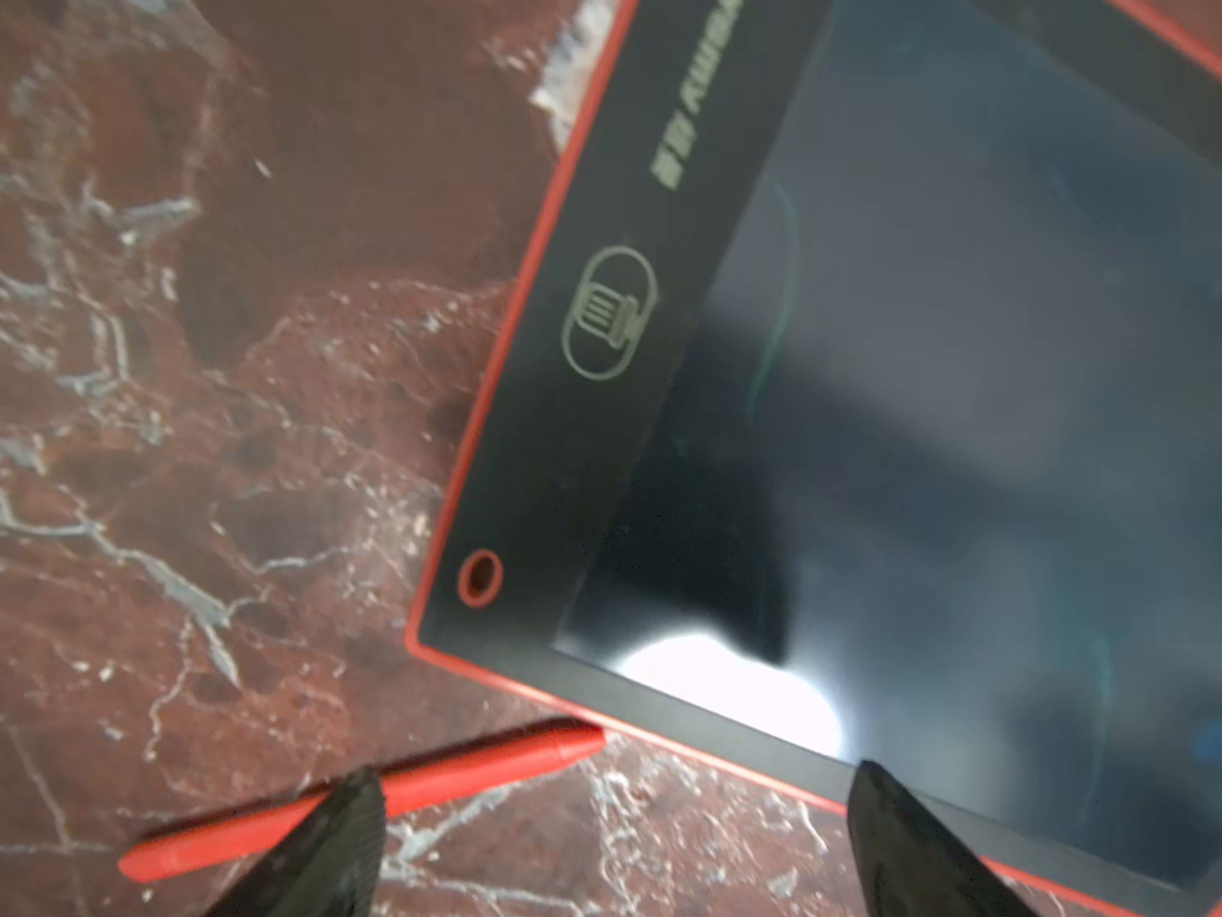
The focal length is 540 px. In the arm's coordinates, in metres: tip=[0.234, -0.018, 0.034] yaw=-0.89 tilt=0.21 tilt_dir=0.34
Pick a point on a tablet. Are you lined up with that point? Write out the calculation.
Tablet: at (924, 467)
Spot straight below the gripper: (608, 711)
Gap right in the picture ≈ 0.059 m
Gap up in the picture ≈ 0.049 m
Picture right, in the arm's axes = (cos(yaw), sin(yaw)) = (cos(-0.89), sin(-0.89)) = (0.629, -0.777)
Picture up, in the arm's axes = (-sin(yaw), cos(yaw)) = (0.777, 0.629)
Move = gap right × picture right + gap up × picture up = 0.059 × (0.629, -0.777) + 0.049 × (0.777, 0.629) = (0.075, -0.015) m
Goal = tip + move = (0.234, -0.018) + (0.075, -0.015) = (0.309, -0.033) m
Distance to move = √(0.075² + (-0.015)²) = 0.076 m
Lined up (within 0.02 m)? 0.076 ≥ 0.02, so no
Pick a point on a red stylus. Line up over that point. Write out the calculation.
Red stylus: at (565, 741)
Spot straight below the gripper: (608, 711)
Gap right in the picture ≈ -0.009 m
Gap up in the picture ≈ -0.008 m
Picture right, in the arm's axes = (cos(yaw), sin(yaw)) = (cos(-0.89), sin(-0.89)) = (0.629, -0.777)
Picture up, in the arm's axes = (-sin(yaw), cos(yaw)) = (0.777, 0.629)
Move = gap right × picture right + gap up × picture up = -0.009 × (0.629, -0.777) + (-0.008) × (0.777, 0.629) = (-0.012, 0.002) m
Goal = tip + move = (0.234, -0.018) + (-0.012, 0.002) = (0.222, -0.016) m
Distance to move = √((-0.012)² + 0.002²) = 0.012 m
Lined up to begin with (within 0.02 m)? 0.012 < 0.02, so yes
